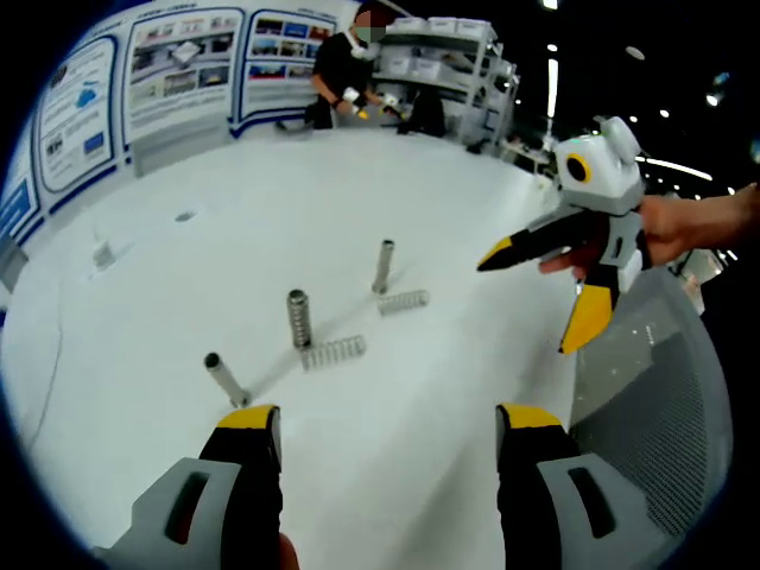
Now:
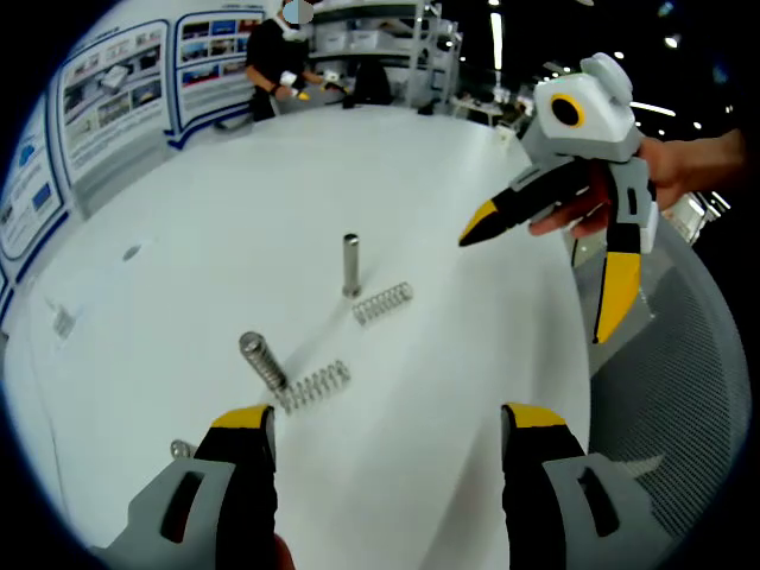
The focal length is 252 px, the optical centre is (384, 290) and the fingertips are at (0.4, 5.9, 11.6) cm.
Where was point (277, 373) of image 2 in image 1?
[306, 332]
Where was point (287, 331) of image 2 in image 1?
[319, 306]
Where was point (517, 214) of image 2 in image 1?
[529, 251]
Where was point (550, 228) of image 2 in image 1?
[556, 268]
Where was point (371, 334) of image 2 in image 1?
[388, 325]
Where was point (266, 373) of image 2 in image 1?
[299, 327]
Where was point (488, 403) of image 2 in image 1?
[481, 406]
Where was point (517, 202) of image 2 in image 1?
[530, 241]
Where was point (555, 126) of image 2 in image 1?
[568, 180]
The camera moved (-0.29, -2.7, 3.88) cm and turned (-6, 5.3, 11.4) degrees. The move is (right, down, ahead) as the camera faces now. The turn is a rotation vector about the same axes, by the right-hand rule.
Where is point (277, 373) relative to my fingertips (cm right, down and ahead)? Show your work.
Match in image 1: (306, 332)
Lens distortion: too large to triangulate
Estimated depth ≈ 14.4 cm
Right of the camera ≈ -6.8 cm
Down from the camera ≈ 5.3 cm
From the fingertips = (right, down, depth) − fingertips = (-6.8, 5.3, 14.4) − (0.4, 5.9, 11.6) = (-7.2, -0.6, 2.8) cm
Between the fingers? no
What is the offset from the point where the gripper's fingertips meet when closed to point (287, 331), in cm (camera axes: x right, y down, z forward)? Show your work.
Match in image 1: (319, 306)
Lens distortion: small
Without the rotation = (319, 306) rotated by (6, -5.3, -11.4) degrees = (296, 295)
Parallax in y = 295 − 331 = -36 px
Pixels from centre = 295 − 290 = 5 px
Depth = (focal length × move down − pixels from centre × move ahead) ÷ parallax = (252 × (-2.7) − 5 × 3.88) ÷ (-36) = (-680.4 − 19.4) ÷ (-36) = -699.8 ÷ (-36) = 19.4 cm
Right of the camera ≈ -7.9 cm
Down from the camera ≈ 3.4 cm
From the fingertips = (right, down, depth) − fingertips = (-7.9, 3.4, 19.4) − (0.4, 5.9, 11.6) = (-8.3, -2.5, 7.8) cm
Between the fingers? no
